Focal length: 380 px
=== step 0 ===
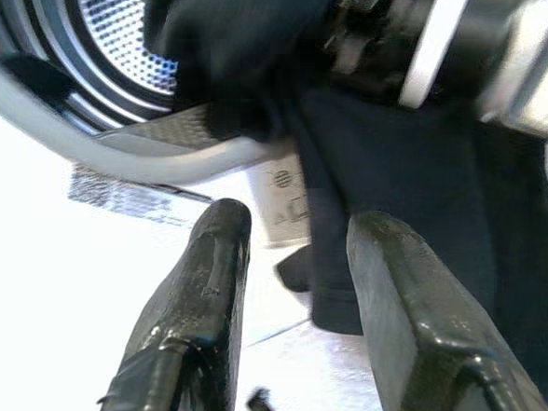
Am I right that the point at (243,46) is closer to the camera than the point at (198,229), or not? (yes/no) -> no
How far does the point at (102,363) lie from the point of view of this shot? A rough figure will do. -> 234 millimetres
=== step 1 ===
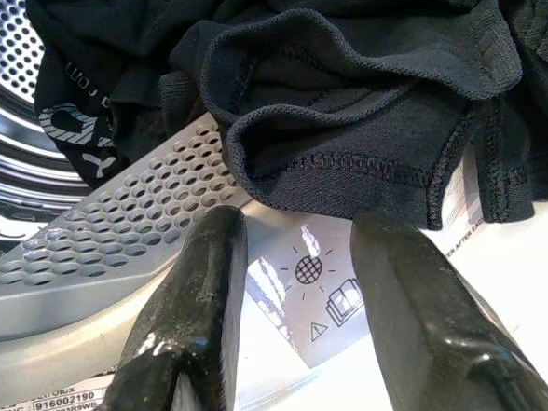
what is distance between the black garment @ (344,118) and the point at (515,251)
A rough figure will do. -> 120 millimetres
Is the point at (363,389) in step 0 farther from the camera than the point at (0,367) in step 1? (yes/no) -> yes
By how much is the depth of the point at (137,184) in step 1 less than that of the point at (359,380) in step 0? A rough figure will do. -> 92 millimetres
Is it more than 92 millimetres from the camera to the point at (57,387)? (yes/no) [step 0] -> yes
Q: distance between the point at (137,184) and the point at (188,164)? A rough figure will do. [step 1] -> 25 millimetres
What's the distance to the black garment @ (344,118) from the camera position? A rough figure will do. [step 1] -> 109 millimetres
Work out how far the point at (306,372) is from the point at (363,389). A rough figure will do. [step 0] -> 45 millimetres
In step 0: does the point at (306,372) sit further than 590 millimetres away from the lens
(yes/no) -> no
